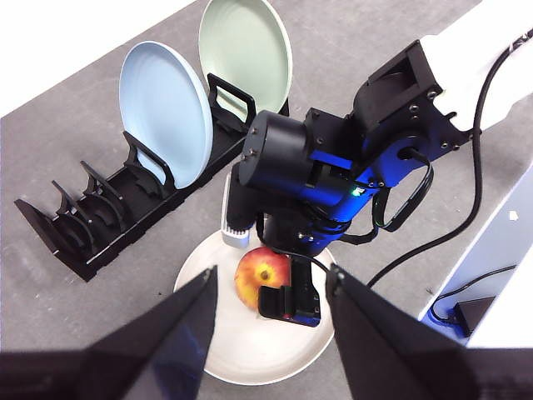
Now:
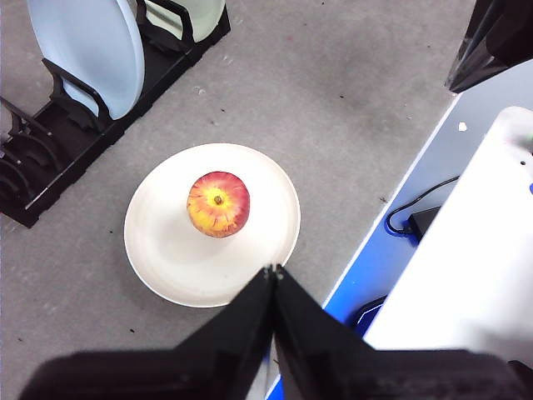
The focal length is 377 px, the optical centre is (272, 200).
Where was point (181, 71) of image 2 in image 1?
[242, 149]
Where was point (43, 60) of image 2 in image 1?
[124, 132]
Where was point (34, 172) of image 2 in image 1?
[99, 230]
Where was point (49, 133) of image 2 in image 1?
[120, 197]
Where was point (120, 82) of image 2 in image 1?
[187, 157]
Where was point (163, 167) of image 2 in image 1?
[216, 236]
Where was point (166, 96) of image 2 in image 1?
[226, 170]
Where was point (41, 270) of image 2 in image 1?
[90, 324]
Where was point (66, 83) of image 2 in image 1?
[140, 153]
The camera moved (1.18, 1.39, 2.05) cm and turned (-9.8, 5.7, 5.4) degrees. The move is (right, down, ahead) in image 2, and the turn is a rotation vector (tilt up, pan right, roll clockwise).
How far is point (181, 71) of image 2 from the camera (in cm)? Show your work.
Match in image 1: (242, 149)
Lens distortion: small
Corrected for the turn = (242, 149) rotated by (9.8, -5.7, -5.4) degrees = (194, 85)
Disparity in y = 85 - 71 = 14 px
Pixels from centre = 85 - 200 = -115 px
Depth = (focal length * move down - pixels from centre * move ahead) / disparity = (377 * 1.39 - (-115) * 2.05) / 14 = (524.03 - (-235.75)) / 14 = 759.78 / 14 = 54.3 cm
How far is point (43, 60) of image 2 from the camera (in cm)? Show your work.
Match in image 1: (124, 132)
Lens distortion: small
Corrected for the turn = (124, 132) rotated by (9.8, -5.7, -5.4) degrees = (61, 75)
Disparity in x = 61 - 43 = 18 px
Pixels from centre = 61 - 272 = -211 px
Depth = (focal length * move right - pixels from centre * move ahead) / disparity = (377 * 1.18 - (-211) * 2.05) / 18 = (444.86 - (-432.55)) / 18 = 877.41 / 18 = 48.7 cm
